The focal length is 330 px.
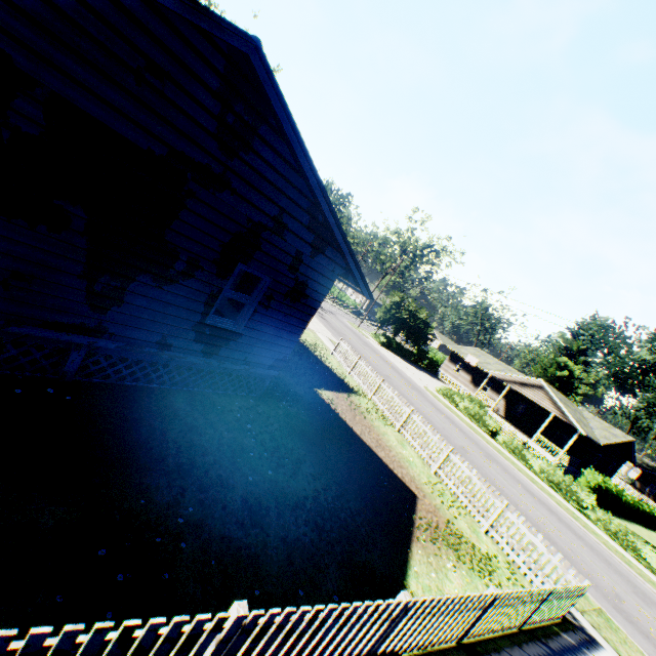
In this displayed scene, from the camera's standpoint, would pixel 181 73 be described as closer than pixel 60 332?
Yes

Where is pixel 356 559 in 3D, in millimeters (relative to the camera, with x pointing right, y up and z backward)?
(551, -4514, -6406)

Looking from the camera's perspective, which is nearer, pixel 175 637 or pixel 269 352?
pixel 175 637

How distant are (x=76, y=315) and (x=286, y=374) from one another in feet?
27.1

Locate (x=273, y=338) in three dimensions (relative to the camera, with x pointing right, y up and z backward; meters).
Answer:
(-1.53, -0.30, -9.15)

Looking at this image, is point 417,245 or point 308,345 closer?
point 308,345

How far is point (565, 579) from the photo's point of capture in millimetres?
8805

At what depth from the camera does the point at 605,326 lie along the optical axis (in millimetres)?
26125

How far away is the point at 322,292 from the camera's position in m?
9.46

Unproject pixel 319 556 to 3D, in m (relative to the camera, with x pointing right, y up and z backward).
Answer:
(-0.16, -4.14, -5.95)

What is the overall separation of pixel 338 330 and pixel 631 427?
64.1 m

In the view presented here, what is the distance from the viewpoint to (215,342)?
7.97 metres

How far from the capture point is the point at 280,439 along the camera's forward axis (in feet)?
28.5

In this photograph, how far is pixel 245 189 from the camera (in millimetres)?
6492

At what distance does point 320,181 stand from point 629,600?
1898 centimetres

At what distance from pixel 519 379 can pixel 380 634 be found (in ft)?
120

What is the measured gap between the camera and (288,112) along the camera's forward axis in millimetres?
5652

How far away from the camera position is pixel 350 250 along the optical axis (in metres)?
8.39

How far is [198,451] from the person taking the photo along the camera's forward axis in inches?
258

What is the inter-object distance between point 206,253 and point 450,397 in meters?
29.4

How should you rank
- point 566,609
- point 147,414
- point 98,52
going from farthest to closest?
1. point 566,609
2. point 147,414
3. point 98,52

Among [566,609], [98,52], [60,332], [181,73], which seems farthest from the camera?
[566,609]

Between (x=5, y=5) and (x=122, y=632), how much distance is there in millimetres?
6436
